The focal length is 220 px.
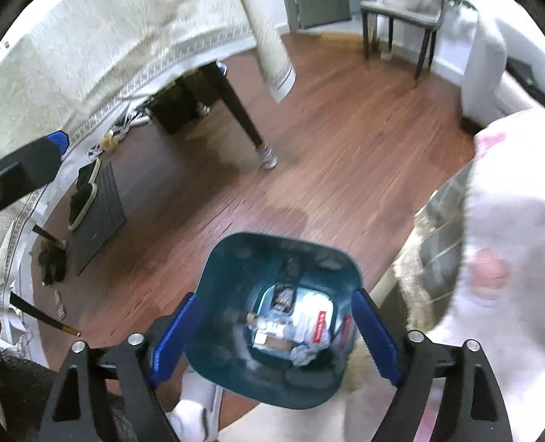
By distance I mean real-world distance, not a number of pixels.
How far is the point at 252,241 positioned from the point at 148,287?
0.513 m

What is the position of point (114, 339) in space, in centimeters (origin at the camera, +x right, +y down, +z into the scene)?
(-57.6, 42.0, 57.1)

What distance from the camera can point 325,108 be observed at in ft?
2.772

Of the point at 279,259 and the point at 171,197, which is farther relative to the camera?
the point at 171,197

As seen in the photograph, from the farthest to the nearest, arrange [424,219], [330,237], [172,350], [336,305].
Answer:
[330,237] > [336,305] > [424,219] > [172,350]

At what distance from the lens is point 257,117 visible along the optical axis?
0.892 metres

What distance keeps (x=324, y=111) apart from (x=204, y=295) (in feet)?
2.738

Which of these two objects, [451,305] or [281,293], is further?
[281,293]

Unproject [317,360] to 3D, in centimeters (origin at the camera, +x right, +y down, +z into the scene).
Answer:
(10.2, 31.2, 42.4)

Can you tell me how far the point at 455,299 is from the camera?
10.1 centimetres

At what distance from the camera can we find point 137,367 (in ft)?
0.162

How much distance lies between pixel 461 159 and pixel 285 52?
763 mm

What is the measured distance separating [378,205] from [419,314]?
0.503m

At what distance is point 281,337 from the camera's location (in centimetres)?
48.2

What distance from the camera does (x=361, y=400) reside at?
0.126m

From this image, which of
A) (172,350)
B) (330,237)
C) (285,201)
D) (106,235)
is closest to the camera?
(172,350)

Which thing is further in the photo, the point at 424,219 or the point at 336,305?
the point at 336,305

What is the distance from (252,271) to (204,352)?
0.688 feet

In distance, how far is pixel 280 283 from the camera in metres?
0.537

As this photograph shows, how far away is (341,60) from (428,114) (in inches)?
25.53

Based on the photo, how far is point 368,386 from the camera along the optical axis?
4.88 inches

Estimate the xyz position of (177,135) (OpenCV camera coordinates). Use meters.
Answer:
(-0.458, -0.421, 0.960)

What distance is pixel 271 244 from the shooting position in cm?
34.3
